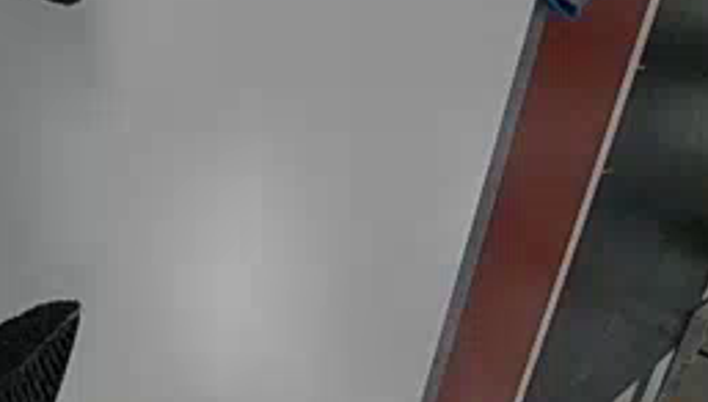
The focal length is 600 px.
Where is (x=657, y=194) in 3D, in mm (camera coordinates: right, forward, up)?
(1799, 3669, 48)

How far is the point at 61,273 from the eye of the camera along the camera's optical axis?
255 millimetres

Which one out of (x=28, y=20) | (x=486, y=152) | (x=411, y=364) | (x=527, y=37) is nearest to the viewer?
(x=28, y=20)

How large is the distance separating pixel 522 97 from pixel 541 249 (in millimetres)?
833

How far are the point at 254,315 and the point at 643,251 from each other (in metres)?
4.032

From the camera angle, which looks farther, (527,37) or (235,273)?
(527,37)

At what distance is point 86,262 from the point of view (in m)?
0.261

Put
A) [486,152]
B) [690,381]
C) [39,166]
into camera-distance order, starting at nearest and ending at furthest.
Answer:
[39,166]
[486,152]
[690,381]

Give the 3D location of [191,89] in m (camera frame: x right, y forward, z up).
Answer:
(-0.074, 0.263, 0.050)

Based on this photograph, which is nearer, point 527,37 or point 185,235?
point 185,235

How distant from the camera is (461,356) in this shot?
2727 mm

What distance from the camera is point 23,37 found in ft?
0.671

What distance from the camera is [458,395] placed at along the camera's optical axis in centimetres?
283.6

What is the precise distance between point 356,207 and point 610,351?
4.263m

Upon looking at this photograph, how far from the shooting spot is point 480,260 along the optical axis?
249.1 cm

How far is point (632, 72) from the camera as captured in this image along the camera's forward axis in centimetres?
267.2

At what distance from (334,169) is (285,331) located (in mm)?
108

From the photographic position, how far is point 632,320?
14.199ft

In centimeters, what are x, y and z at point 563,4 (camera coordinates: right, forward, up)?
(66.9, 190.7, 63.4)

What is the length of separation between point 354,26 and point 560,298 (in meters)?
3.062

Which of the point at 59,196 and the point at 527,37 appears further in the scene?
the point at 527,37

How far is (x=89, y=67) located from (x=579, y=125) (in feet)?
8.379

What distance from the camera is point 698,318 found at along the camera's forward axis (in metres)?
5.888
